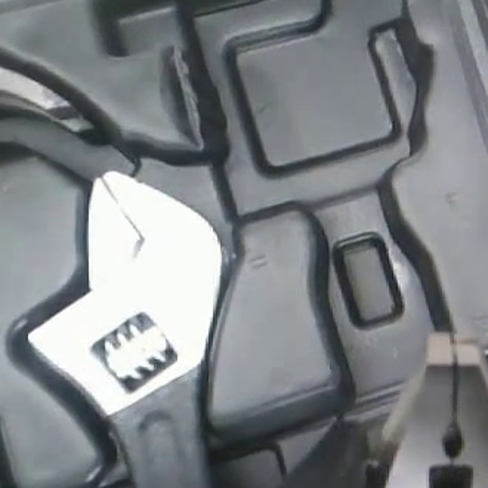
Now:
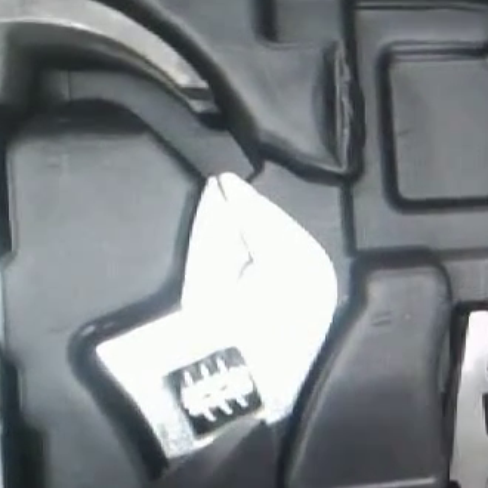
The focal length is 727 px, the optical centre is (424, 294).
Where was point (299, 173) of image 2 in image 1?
[170, 161]
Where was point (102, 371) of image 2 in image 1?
[37, 356]
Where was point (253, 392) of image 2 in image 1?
[168, 348]
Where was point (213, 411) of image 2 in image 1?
[138, 371]
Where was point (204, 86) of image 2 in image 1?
[66, 105]
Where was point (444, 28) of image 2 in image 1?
[275, 16]
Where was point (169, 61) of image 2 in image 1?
[36, 93]
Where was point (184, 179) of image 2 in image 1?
[73, 187]
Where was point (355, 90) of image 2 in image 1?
[205, 83]
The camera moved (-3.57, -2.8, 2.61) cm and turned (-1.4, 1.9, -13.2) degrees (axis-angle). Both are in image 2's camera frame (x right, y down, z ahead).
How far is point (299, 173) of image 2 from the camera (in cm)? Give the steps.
In image 1: (170, 161)
Lens distortion: small
With the camera's turn undone = (170, 161) rotated by (1.4, -1.9, 13.2) degrees = (181, 83)
Parallax in x = 181 - 299 = -118 px
Pixels from centre = 181 - 424 = -243 px
Depth = (focal length * move right - pixels from centre * move ahead) / parallax = (727 * (-3.57) - (-243) * 2.61) / (-118) = (-2595.39 - (-634.23)) / (-118) = -1961.16 / (-118) = 16.6 cm
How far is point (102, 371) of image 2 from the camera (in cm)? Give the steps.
In image 1: (37, 356)
Lens distortion: small
With the camera's turn undone = (37, 356) rotated by (1.4, -1.9, 13.2) degrees = (4, 245)
Parallax in y = 245 - 371 = -126 px
Pixels from centre = 245 - 294 = -49 px
Depth = (focal length * move down - pixels from centre * move ahead) / parallax = (727 * (-2.8) - (-49) * 2.61) / (-126) = (-2035.6 - (-127.89)) / (-126) = -1907.71 / (-126) = 15.1 cm
